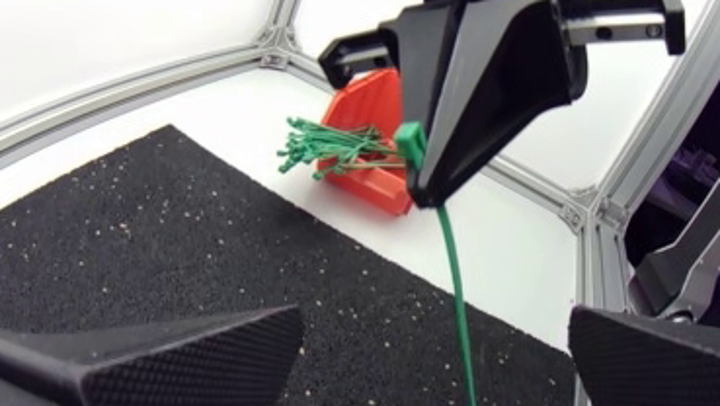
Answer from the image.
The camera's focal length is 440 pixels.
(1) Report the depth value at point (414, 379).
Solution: 36.6 centimetres
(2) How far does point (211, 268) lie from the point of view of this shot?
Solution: 39.7 centimetres
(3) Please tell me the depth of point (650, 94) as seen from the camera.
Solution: 61.2 centimetres
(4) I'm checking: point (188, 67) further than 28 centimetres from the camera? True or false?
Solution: true
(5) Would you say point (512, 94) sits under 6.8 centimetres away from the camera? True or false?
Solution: false
